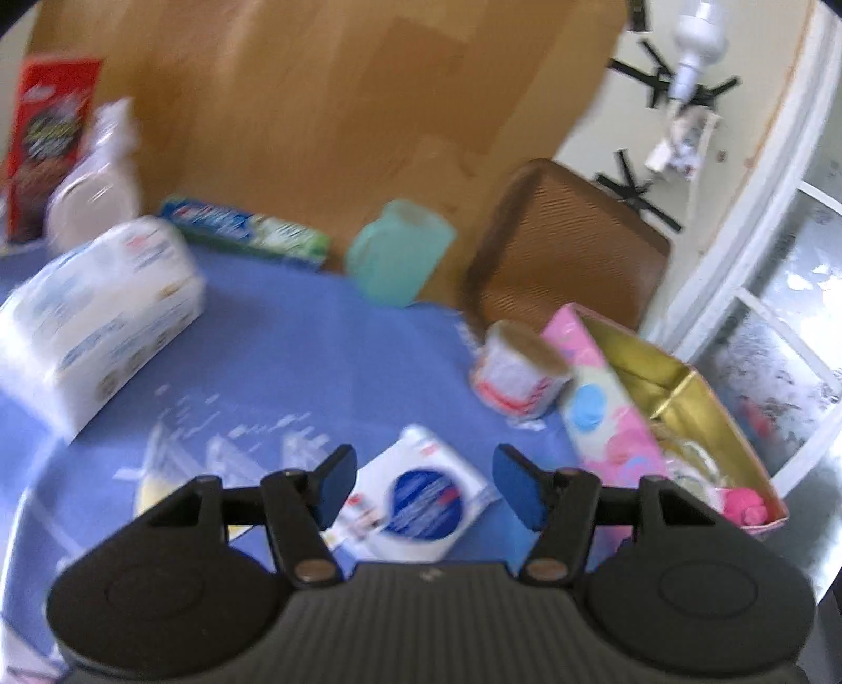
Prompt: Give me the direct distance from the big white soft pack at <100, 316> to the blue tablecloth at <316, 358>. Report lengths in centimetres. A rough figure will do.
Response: approx. 17 cm

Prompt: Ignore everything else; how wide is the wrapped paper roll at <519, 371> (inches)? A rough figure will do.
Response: approx. 3 in

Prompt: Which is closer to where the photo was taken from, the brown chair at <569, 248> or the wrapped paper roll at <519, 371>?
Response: the wrapped paper roll

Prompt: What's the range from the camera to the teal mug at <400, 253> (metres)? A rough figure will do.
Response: approx. 0.39 m

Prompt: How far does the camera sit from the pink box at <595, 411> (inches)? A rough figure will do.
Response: approx. 13 in

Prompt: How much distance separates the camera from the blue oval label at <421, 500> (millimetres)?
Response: approx. 210 mm

